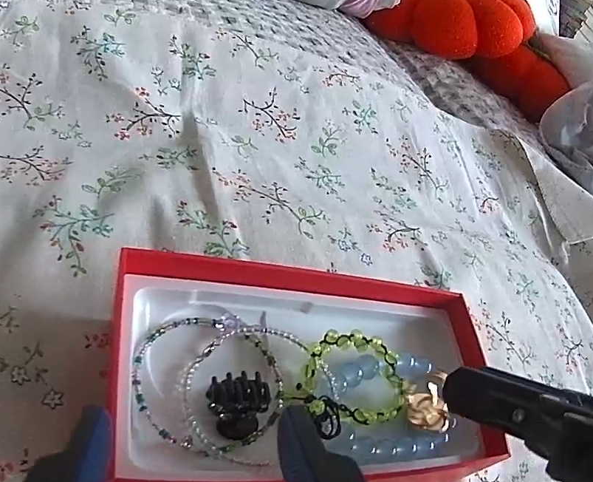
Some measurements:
The camera is separated from the spot at pixel (306, 325) by 20.7 cm.
The spot at pixel (376, 108) and the spot at pixel (344, 260) are 22.6 cm apart.
In camera coordinates, the spot at pixel (169, 139) has a depth of 33.5 cm.
For the spot at pixel (376, 108) versus the spot at pixel (56, 315), closer to the camera is the spot at pixel (56, 315).
The spot at pixel (344, 260) appears at a camera distance of 29.9 cm.
